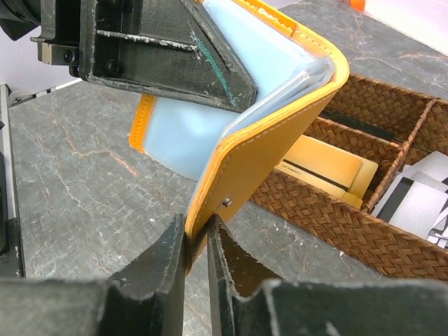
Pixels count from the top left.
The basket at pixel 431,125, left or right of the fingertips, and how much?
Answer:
Right 11.0 in.
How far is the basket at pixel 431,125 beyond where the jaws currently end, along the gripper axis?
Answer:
8.7 in.
